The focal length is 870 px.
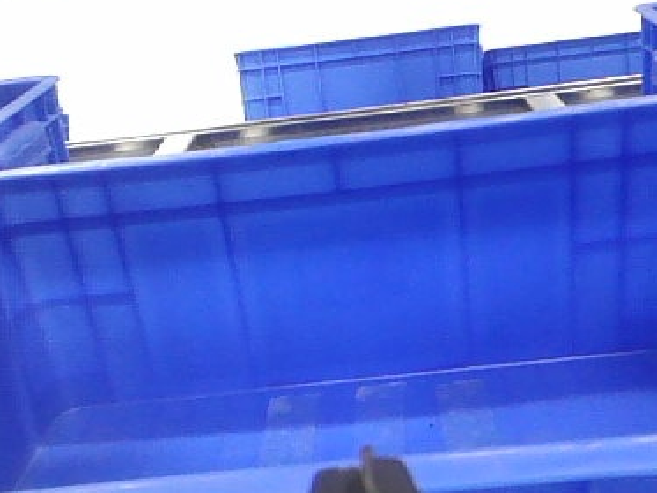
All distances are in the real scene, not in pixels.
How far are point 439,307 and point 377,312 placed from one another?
0.124 ft

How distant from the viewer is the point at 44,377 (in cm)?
54.4

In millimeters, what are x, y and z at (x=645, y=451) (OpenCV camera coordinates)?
(75, 49, 204)

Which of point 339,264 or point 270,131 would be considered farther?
point 270,131

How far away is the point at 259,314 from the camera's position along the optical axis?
533 millimetres

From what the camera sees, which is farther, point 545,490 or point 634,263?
point 634,263

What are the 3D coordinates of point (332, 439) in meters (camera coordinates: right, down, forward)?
(0.002, 0.112, 0.499)

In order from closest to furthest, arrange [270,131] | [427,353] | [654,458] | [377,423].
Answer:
[654,458]
[377,423]
[427,353]
[270,131]

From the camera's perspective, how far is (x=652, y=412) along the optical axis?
481mm

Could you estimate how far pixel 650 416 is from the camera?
479 millimetres

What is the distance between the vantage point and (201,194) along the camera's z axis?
1.663 feet

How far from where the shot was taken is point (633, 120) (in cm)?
48.7

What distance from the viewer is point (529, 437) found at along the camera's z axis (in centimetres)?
47.5

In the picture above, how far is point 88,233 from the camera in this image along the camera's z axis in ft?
1.702

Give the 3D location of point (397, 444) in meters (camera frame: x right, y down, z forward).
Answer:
(0.039, 0.112, 0.486)

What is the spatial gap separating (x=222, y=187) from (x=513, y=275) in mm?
181

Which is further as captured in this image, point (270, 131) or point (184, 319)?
point (270, 131)

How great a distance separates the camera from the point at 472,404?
512mm

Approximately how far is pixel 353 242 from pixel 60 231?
6.82 inches

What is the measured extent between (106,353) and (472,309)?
23.1 centimetres

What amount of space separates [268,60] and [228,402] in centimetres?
112.1

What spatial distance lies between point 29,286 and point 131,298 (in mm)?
61

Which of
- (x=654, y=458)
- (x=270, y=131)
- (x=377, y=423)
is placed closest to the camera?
(x=654, y=458)
